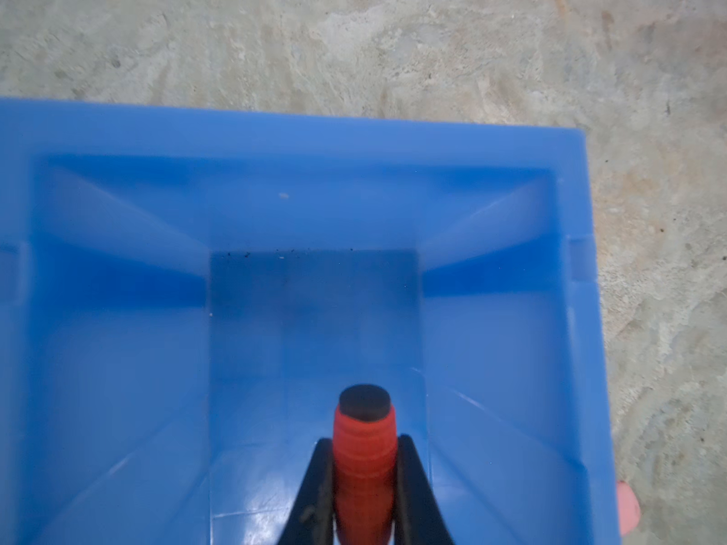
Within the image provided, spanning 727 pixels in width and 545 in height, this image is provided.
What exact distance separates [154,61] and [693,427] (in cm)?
42.6

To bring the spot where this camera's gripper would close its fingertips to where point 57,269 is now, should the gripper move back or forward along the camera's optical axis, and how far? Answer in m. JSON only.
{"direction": "back", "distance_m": 0.019}

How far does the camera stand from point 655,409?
0.217 meters

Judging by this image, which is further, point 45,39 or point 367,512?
point 45,39

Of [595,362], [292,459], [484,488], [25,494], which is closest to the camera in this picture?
[25,494]

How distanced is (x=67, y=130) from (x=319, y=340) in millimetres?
136

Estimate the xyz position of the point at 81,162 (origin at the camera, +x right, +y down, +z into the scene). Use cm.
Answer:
(-6.7, -2.4, 7.2)

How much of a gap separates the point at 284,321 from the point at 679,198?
30.4cm

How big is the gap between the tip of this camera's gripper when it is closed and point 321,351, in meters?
0.090

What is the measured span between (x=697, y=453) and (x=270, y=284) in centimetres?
32.1

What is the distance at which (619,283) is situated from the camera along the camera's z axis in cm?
22.1

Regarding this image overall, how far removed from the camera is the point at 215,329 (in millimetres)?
171

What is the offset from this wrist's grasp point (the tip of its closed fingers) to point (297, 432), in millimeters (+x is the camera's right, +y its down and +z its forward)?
(-37, 34, 81)

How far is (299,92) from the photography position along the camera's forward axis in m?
0.193

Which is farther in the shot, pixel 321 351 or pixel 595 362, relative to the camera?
pixel 321 351

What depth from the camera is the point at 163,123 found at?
0.073m

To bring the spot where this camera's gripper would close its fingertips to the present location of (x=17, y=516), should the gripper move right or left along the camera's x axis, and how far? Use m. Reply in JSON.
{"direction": "left", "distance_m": 0.072}

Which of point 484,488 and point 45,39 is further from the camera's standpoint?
point 45,39

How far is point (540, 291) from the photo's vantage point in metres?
0.098

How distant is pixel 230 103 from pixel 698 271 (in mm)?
351

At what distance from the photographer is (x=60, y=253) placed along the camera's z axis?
75mm

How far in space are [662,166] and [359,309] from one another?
256mm

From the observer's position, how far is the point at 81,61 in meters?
0.174

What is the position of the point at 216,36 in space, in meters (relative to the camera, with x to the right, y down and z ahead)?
(-0.090, -0.134, 0.187)

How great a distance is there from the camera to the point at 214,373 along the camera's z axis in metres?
0.169

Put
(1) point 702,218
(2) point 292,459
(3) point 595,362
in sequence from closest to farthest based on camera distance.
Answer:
(3) point 595,362, (2) point 292,459, (1) point 702,218

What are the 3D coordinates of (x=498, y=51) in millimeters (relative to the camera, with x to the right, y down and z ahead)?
(96, -147, 219)
